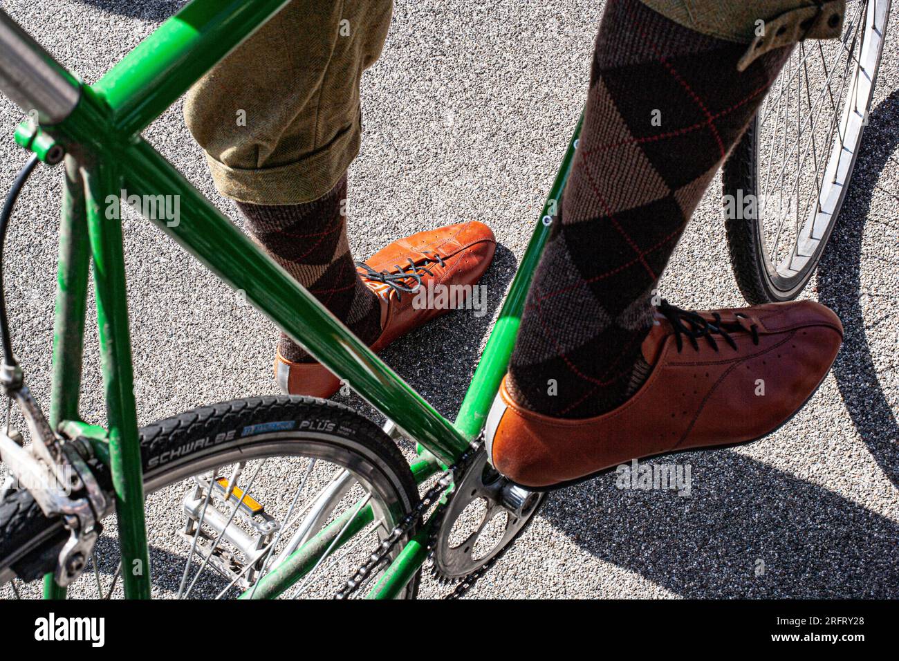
Operator: Guess how far the bicycle chain is from the lens.
Robot: about 106.0 cm
Operator: Guess how far the brown argyle sock at (317, 261) is from the lens.
Robot: about 118.3 cm
Operator: Guess how far the shoe sole at (671, 452) is from the lens.
Robot: about 107.6 cm
Operator: Guess how far the black shoelace at (703, 326) is from the lens.
Robot: about 105.0 cm
Operator: Guess how far the brown leather shoe at (680, 392) is from the lens.
Robot: about 102.9 cm
Operator: Guess how far the spot at pixel (80, 452) is from the lens.
Robot: about 80.6 cm
Operator: From the brown argyle sock at (317, 261), how far is the brown leather shoe at (680, 392)?
Robot: about 36.9 cm
